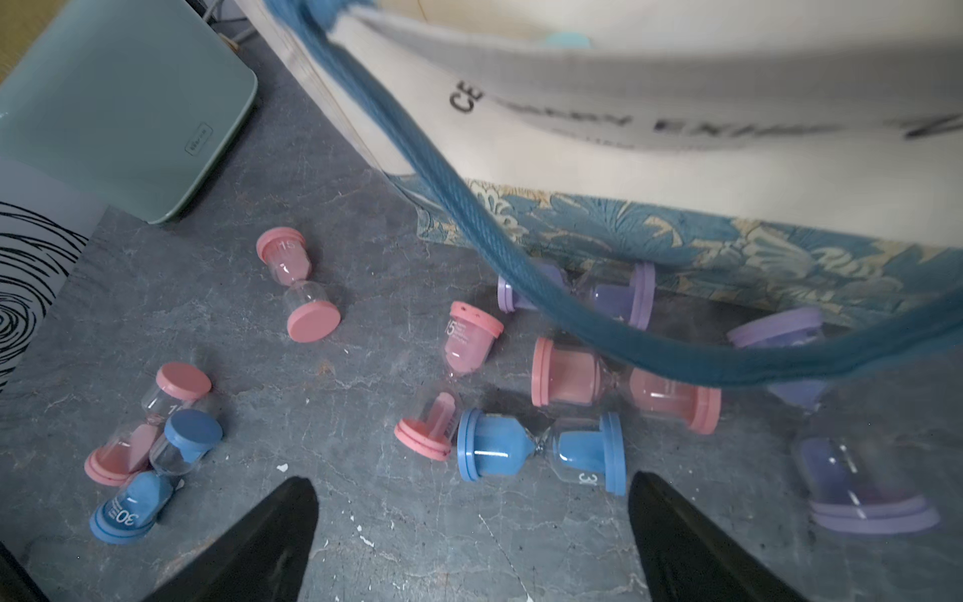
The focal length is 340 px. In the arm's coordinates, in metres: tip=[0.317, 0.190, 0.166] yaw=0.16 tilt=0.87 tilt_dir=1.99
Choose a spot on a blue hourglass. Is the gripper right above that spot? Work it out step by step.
Blue hourglass: pixel (539, 451)
Spot straight below the gripper: (537, 461)
Gap right in the picture: about 0.002 m
Gap up in the picture: about 0.006 m
Picture right, in the arm's axes = (cos(yaw), sin(yaw)) = (cos(0.16), sin(0.16)) = (0.987, 0.159)
Picture up, in the arm's axes = (-sin(yaw), cos(yaw)) = (-0.159, 0.987)
Move = gap right * picture right + gap up * picture up = 0.002 * (0.987, 0.159) + 0.006 * (-0.159, 0.987) = (0.001, 0.006) m
Goal = tip + move = (0.317, 0.190) + (0.001, 0.006) = (0.318, 0.196) m
Length of the move = sqrt(0.001^2 + 0.006^2) = 0.006 m
Lined up (within 0.02 m)? 0.006 < 0.02, so yes
